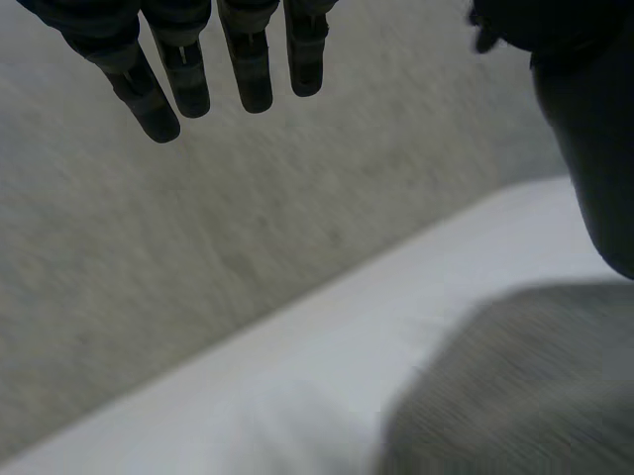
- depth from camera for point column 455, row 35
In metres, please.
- 0.800 m
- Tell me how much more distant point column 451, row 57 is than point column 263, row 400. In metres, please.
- 0.325 m
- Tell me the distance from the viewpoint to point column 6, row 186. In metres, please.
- 0.523 m
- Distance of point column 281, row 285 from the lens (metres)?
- 0.664 m
